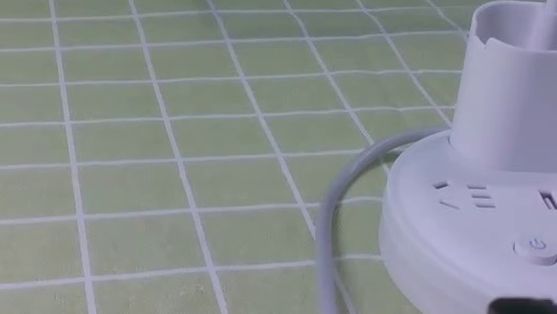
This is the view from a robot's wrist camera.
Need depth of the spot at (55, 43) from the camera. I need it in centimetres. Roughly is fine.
53 cm.
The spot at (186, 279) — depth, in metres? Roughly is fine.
0.37 m.
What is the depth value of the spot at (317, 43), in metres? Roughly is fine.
0.55 m.
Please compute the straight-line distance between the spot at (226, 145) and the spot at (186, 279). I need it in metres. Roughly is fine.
0.10 m.
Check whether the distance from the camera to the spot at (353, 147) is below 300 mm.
No.
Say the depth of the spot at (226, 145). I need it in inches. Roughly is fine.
18 in.
